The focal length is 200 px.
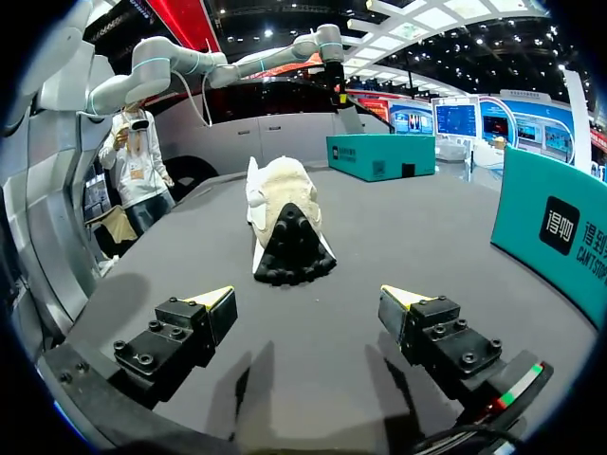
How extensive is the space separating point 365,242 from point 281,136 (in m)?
2.55

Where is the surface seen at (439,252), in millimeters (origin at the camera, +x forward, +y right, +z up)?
(213, 167, -44)

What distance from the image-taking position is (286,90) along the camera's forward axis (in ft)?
7.75

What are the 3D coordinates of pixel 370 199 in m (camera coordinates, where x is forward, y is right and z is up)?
(0.424, 0.136, 0.041)

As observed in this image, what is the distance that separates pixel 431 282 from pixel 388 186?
390 millimetres

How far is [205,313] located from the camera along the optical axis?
0.08 meters

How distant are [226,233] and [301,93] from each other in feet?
8.97

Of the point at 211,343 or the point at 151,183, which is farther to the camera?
the point at 151,183

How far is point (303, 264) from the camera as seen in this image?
199mm

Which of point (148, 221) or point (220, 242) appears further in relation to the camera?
point (148, 221)

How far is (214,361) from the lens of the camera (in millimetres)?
113

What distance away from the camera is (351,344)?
0.13 m

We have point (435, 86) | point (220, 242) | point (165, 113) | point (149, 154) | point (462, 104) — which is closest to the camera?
point (220, 242)

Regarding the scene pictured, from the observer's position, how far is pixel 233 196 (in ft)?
1.86

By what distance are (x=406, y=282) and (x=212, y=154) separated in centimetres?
272.8

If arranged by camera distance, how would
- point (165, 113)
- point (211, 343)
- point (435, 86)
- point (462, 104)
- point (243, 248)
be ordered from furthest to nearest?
1. point (435, 86)
2. point (462, 104)
3. point (165, 113)
4. point (243, 248)
5. point (211, 343)

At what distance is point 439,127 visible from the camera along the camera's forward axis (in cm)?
542.6

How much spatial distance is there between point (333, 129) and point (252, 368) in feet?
9.51

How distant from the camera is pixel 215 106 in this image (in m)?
2.22

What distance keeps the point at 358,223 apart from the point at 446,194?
281 millimetres

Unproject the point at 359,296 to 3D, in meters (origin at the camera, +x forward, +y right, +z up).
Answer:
(0.174, 0.049, -0.073)

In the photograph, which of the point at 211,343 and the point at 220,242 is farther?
the point at 220,242

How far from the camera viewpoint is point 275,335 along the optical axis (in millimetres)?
141
